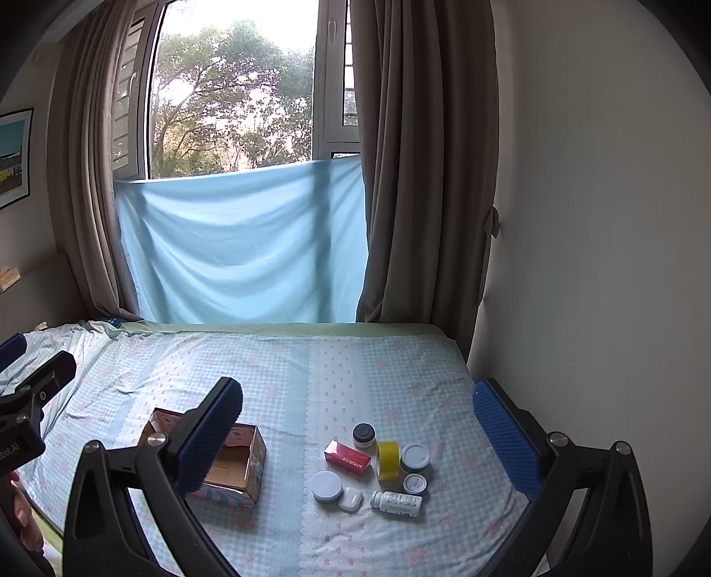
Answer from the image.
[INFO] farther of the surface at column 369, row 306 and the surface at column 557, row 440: surface at column 369, row 306
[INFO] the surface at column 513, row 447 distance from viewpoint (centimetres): 7.4
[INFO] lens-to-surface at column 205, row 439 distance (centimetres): 7.5
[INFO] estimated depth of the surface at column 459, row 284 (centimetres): 102.9
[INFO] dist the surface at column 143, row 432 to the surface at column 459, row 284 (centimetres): 116.7
